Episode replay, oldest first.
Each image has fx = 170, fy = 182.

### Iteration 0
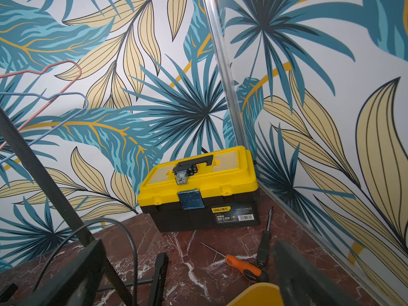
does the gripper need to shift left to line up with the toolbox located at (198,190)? no

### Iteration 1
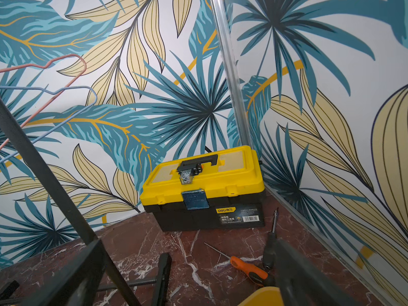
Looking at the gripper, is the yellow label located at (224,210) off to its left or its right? Right, no doubt.
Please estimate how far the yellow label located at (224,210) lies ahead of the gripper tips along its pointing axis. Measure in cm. Approx. 29.8 centimeters.
